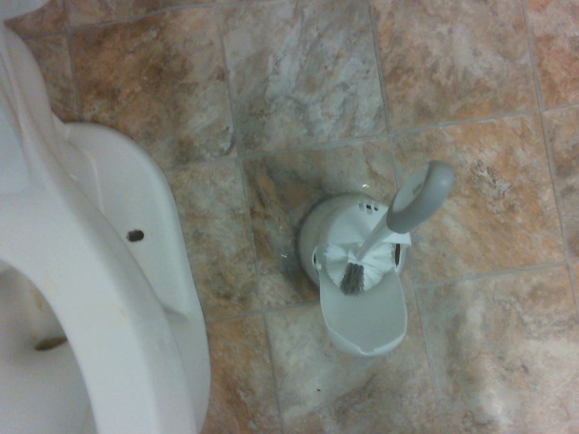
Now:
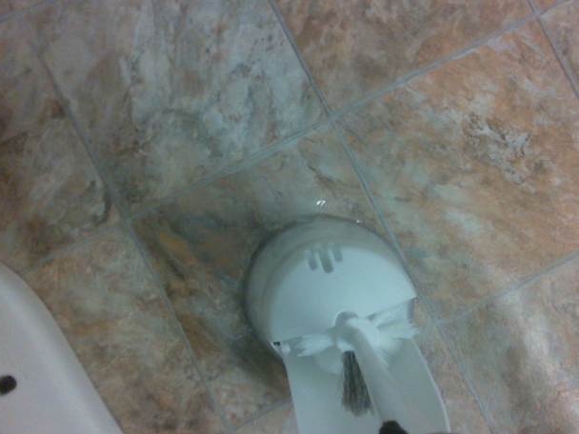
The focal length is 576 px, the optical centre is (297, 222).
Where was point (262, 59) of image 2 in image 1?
[358, 83]
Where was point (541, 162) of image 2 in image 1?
[513, 204]
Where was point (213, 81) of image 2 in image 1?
[322, 88]
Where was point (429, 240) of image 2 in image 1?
[427, 231]
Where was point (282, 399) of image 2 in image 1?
[302, 302]
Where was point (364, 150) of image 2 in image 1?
[404, 162]
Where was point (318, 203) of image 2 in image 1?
[364, 186]
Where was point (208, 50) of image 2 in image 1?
[326, 67]
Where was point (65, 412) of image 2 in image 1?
[168, 263]
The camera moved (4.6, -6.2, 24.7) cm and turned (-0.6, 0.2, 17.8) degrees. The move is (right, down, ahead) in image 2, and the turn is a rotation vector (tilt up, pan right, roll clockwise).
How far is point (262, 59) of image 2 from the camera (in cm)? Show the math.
Match in image 1: (358, 83)
Lens distortion: small
Corrected for the turn = (358, 83) rotated by (0.6, -0.2, -17.8) degrees = (310, 65)
Disparity in x = 310 - 262 = 48 px
Pixels from centre = 310 - 297 = 13 px
Depth = (focal length · move right - pixels from centre · move ahead) / disparity = (576 · 4.6 - 13 · 24.7) / 48 = (2649.6 - 321.1) / 48 = 2328.5 / 48 = 48.5 cm
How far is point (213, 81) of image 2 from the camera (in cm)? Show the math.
Match in image 1: (322, 88)
Lens distortion: small
Corrected for the turn = (322, 88) rotated by (0.6, -0.2, -17.8) degrees = (277, 81)
Disparity in x = 277 - 213 = 64 px
Pixels from centre = 277 - 297 = -20 px
Depth = (focal length · move right - pixels from centre · move ahead) / disparity = (576 · 4.6 - (-20) · 24.7) / 64 = (2649.6 - (-494)) / 64 = 3143.6 / 64 = 49.1 cm
